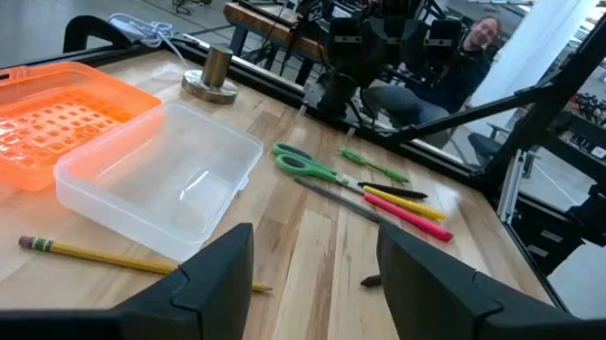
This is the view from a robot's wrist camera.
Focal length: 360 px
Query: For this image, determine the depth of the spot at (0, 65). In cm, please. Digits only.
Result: 209.5
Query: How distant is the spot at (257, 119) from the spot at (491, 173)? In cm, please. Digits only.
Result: 49.1
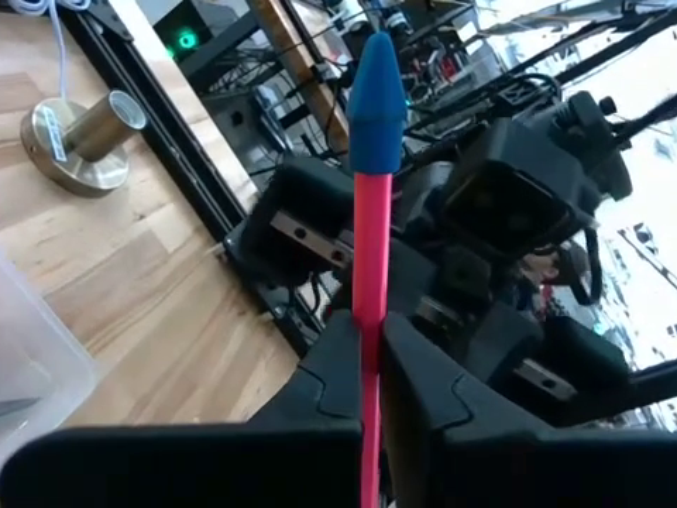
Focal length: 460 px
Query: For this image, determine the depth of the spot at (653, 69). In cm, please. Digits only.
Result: 399.2
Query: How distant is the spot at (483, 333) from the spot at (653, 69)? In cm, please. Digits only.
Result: 493.7
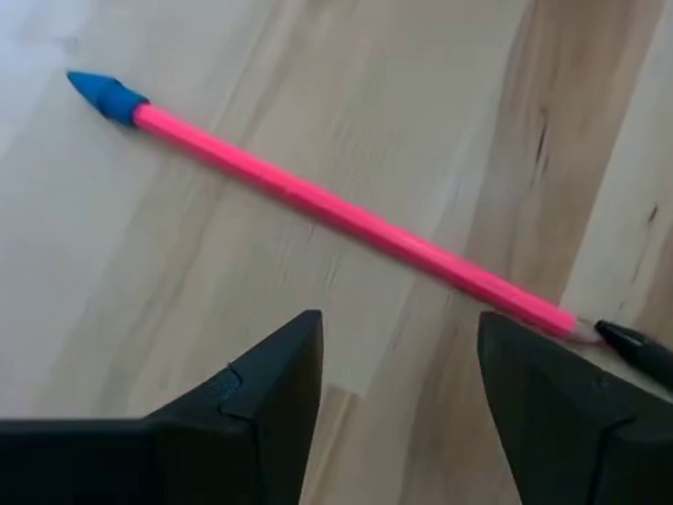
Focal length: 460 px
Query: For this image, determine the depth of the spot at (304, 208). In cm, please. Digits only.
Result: 14.1
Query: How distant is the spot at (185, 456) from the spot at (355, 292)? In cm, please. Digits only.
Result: 9.8
